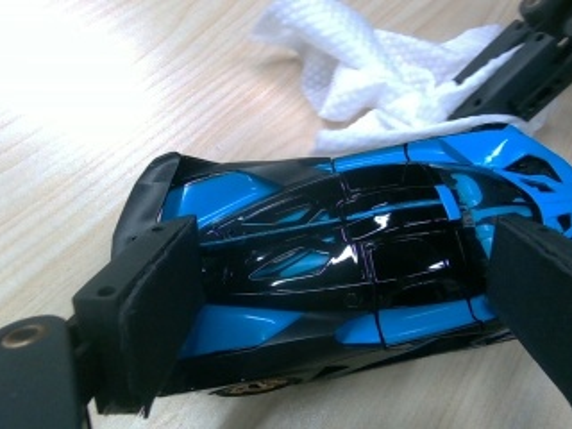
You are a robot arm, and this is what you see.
farther from lens, the blue toy car located at (376, 260) or point (63, 143) = point (63, 143)
depth at point (202, 313) = 0.09 m
the blue toy car located at (376, 260) ↔ point (138, 360) distance = 0.06 m
depth to point (138, 360) = 0.06 m
measured depth of point (161, 328) = 0.07 m
point (447, 406) distance from lens = 0.11 m
lens-to-point (301, 401) distance = 0.11 m
point (24, 163) depth from viewpoint = 0.16 m
